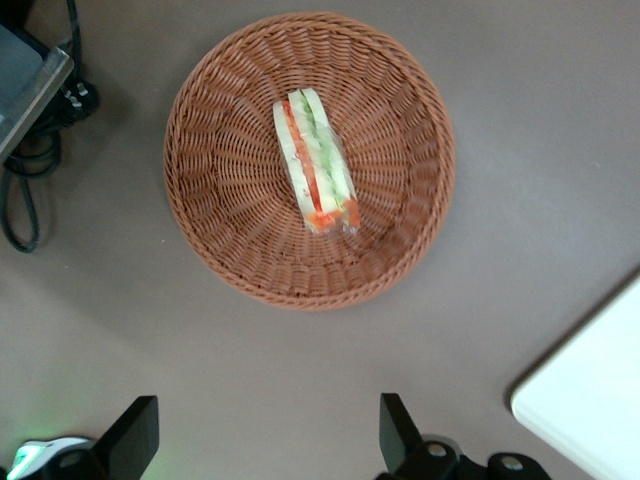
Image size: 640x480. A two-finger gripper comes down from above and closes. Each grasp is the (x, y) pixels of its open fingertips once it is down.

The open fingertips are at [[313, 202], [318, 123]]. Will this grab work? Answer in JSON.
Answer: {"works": false, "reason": "finger_hits_object"}

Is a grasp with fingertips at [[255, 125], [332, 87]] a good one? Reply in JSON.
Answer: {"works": false, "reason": "off_balance"}

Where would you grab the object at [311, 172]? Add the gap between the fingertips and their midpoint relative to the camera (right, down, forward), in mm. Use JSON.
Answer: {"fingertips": [[281, 178], [352, 148]], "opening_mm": 70, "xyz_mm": [-6, -73, 350]}

